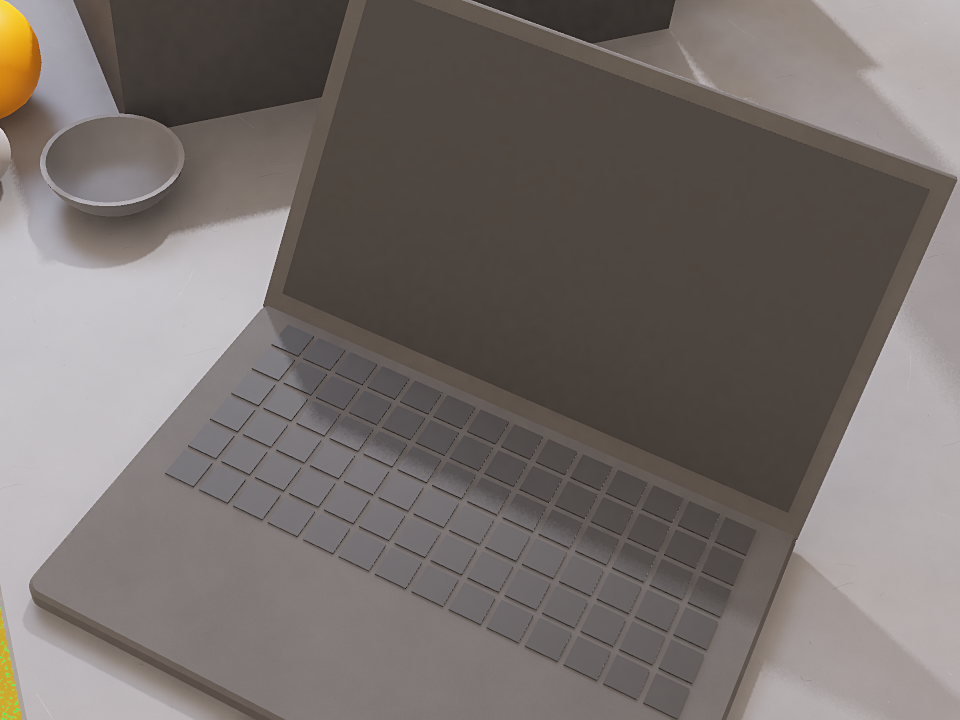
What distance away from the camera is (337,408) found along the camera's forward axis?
2.198ft

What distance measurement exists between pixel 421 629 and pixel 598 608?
0.268 ft

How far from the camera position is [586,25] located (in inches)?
35.36

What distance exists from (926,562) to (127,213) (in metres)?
0.464

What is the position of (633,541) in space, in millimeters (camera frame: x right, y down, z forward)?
(73, 86, 634)

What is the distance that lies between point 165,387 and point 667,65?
0.422m

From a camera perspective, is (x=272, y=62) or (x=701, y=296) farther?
(x=272, y=62)

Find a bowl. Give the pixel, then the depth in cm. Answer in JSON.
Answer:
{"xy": [112, 163], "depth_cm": 78.5}

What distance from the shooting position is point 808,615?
0.630m

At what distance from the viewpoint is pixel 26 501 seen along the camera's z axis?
0.632m

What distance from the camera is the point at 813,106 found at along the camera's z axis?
0.889 meters

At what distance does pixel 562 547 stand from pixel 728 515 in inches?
3.38

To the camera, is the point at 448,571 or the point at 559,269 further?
the point at 559,269

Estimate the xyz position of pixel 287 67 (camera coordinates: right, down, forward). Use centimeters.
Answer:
(-11.9, -18.0, 82.0)

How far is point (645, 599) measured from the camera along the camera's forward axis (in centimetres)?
61.2

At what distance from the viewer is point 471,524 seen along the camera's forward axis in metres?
0.630

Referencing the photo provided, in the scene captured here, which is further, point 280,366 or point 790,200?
point 280,366

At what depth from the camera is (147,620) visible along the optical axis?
58.3 centimetres
